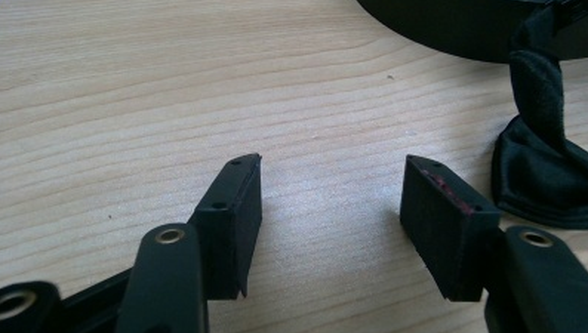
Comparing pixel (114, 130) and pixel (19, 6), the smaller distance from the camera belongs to pixel (114, 130).
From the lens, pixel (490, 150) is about 119 millimeters away.
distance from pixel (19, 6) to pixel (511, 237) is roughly 233 millimeters
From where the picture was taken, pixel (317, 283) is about 97 millimeters away.
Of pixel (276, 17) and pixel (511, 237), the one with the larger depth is pixel (276, 17).
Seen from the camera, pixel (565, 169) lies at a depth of 105 millimeters.
